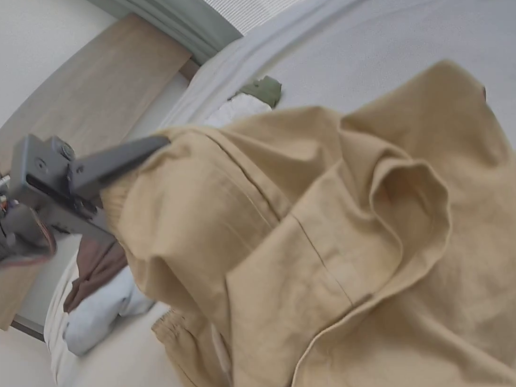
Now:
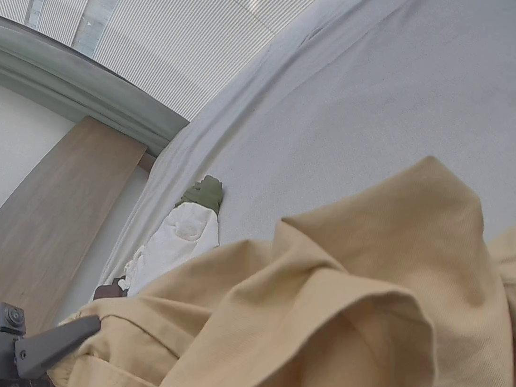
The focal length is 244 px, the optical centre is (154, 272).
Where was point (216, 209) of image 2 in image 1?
[271, 107]
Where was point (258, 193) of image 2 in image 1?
[319, 97]
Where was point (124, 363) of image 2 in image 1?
[206, 164]
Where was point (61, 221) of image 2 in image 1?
[93, 114]
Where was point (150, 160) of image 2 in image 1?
[194, 67]
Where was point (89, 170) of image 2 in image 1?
[128, 67]
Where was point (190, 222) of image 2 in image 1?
[246, 111]
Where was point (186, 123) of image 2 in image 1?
[240, 36]
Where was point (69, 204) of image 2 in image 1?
[103, 98]
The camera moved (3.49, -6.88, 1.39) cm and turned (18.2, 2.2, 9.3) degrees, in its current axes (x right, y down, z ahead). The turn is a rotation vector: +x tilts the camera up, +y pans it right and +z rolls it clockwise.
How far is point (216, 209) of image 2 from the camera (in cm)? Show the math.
Match in image 1: (271, 107)
Lens distortion: too large to triangulate
Estimated depth ≈ 35.9 cm
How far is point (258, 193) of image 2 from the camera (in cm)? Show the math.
Match in image 1: (319, 97)
Lens distortion: too large to triangulate
Estimated depth ≈ 28.5 cm
